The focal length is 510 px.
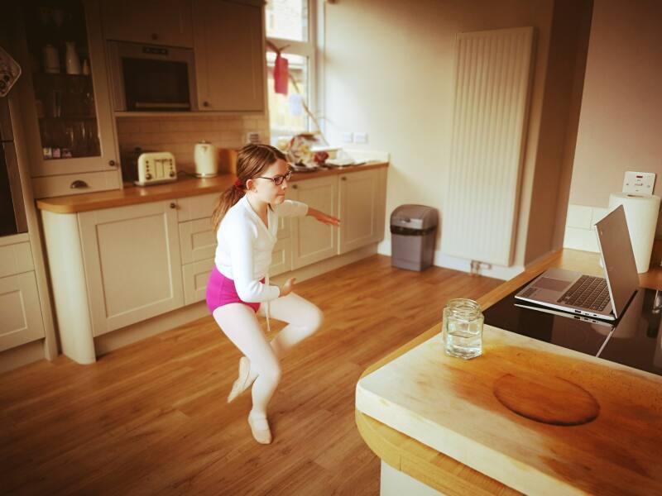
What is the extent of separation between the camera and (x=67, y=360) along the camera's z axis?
286cm

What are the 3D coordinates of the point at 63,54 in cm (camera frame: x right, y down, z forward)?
(-143, -104, 274)

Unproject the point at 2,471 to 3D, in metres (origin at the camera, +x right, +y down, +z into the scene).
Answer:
(-1.29, 0.88, 2.00)

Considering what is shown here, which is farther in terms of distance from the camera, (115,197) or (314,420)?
(115,197)

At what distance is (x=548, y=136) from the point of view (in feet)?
13.3

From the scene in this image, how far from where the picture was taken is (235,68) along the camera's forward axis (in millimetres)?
3658

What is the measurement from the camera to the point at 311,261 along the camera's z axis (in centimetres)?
417

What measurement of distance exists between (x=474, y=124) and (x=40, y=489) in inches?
141

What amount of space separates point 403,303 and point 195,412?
1.82 meters

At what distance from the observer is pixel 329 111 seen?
4.97m

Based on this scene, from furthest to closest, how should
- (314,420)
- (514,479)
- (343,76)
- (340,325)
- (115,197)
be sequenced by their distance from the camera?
1. (343,76)
2. (340,325)
3. (115,197)
4. (314,420)
5. (514,479)

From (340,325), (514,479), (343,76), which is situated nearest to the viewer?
(514,479)

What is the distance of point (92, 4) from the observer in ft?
9.16

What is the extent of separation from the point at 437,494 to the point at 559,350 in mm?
448

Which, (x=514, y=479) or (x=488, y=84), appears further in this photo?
(x=488, y=84)

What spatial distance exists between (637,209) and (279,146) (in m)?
3.13

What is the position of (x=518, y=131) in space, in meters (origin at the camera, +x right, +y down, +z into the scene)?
(1.40, -0.88, 3.83)

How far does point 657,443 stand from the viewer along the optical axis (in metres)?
0.87

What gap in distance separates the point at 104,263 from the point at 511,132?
2.97m

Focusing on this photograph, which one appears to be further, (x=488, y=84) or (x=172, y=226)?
(x=488, y=84)

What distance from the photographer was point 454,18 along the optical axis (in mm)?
4043

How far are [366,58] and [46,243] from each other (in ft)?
10.2

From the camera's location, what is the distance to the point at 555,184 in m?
4.44
